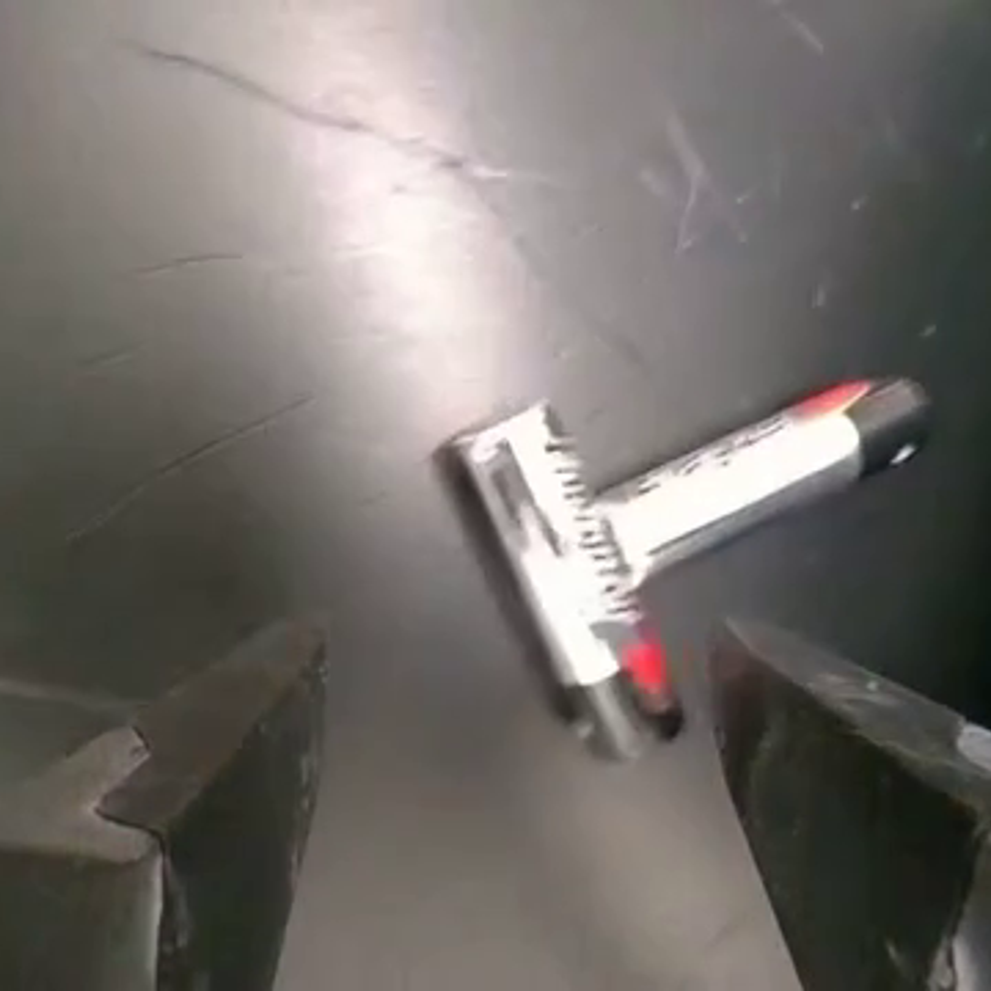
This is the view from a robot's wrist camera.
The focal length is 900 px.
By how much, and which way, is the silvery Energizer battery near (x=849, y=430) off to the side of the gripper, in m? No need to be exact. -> 0.05 meters to the right
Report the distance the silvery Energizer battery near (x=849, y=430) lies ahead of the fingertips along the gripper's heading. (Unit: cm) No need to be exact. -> 2 centimeters
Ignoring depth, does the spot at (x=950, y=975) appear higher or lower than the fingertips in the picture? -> lower
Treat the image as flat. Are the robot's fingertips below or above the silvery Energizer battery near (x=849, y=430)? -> below
